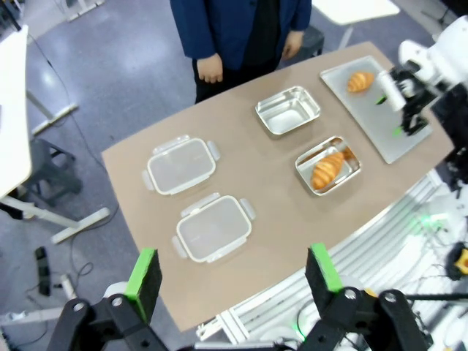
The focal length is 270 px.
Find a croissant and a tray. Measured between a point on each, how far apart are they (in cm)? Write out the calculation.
Croissant: pixel (329, 166), depth ≈ 72.5 cm
Tray: pixel (335, 144), depth ≈ 78.0 cm
Difference across the image ≈ 8.3 cm
Depth difference = 78.0 - 72.5 = 5.5 cm
Straight-line distance = sqrt(difference across the image^2 + depth difference^2) = sqrt(8.3^2 + 5.5^2) = 10.0 cm
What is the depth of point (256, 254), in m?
0.69
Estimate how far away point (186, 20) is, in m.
0.61
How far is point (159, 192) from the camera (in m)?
0.74
